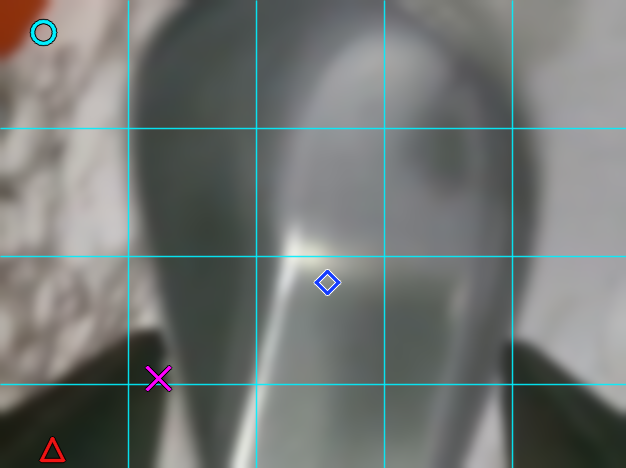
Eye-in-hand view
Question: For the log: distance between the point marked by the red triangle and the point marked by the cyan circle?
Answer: 32.2 cm or so.

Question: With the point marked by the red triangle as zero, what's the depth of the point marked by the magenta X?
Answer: Around 5.1 cm deeper.

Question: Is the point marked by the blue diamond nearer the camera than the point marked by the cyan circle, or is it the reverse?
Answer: Going with the point marked by the blue diamond.

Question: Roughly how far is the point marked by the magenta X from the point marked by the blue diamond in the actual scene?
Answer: ~8.0 cm

